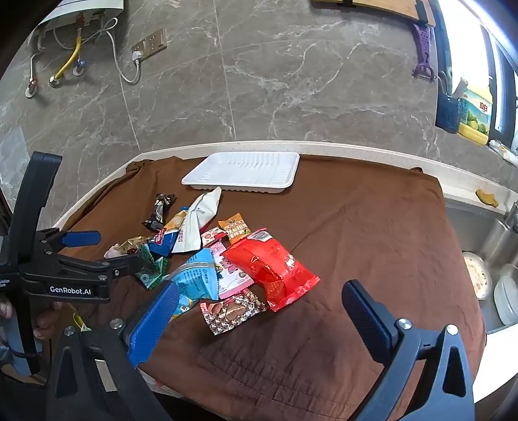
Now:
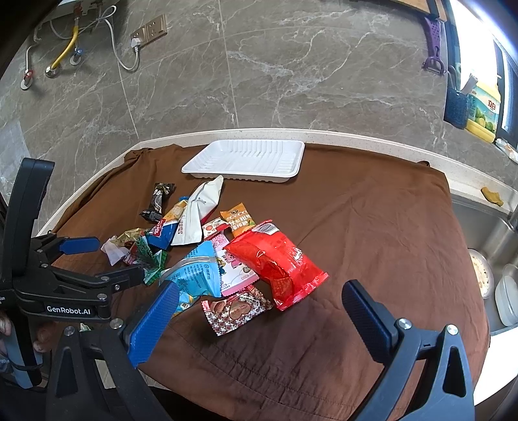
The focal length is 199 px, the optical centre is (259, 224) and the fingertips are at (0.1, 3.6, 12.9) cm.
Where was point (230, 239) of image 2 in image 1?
[227, 246]
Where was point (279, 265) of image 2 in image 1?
[272, 270]
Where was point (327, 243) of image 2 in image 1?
[320, 249]
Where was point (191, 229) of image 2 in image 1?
[190, 238]
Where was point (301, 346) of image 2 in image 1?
[295, 345]
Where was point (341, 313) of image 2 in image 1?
[334, 315]
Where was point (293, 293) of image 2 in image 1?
[286, 295]
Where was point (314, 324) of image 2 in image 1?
[307, 325]
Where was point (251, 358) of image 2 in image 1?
[247, 357]
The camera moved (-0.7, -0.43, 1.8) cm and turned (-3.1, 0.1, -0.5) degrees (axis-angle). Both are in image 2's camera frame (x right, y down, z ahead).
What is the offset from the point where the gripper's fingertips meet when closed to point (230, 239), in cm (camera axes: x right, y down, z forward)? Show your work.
Match in image 1: (227, 246)
Lens distortion: small
With the camera's turn undone = (227, 246) rotated by (3.1, -0.1, 0.5) degrees = (227, 235)
Disparity in y = 235 - 239 = -4 px, too small to triangulate
Depth: about 30.6 cm
Right of the camera = (x - centre x) * depth / focal length = (230 - 259) * 30.6 / 199 = -4.5 cm
Down from the camera = (y - centre y) * depth / focal length = (239 - 224) * 30.6 / 199 = 2.3 cm
From the fingertips = (right, down, depth) - fingertips = (-4.5, 2.3, 30.6) - (0.1, 3.6, 12.9) = (-4.6, -1.3, 17.7) cm
Between the fingers? no
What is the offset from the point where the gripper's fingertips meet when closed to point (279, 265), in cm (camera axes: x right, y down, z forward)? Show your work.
Match in image 1: (272, 270)
Lens distortion: small
With the camera's turn undone = (272, 270) rotated by (3.1, -0.1, 0.5) degrees = (271, 259)
Disparity in x = 271 - 279 = -8 px, too small to triangulate
Depth: about 21.6 cm
Right of the camera = (x - centre x) * depth / focal length = (279 - 259) * 21.6 / 199 = 2.2 cm
Down from the camera = (y - centre y) * depth / focal length = (265 - 224) * 21.6 / 199 = 4.5 cm
From the fingertips = (right, down, depth) - fingertips = (2.2, 4.5, 21.6) - (0.1, 3.6, 12.9) = (2.1, 0.9, 8.7) cm
Between the fingers? no
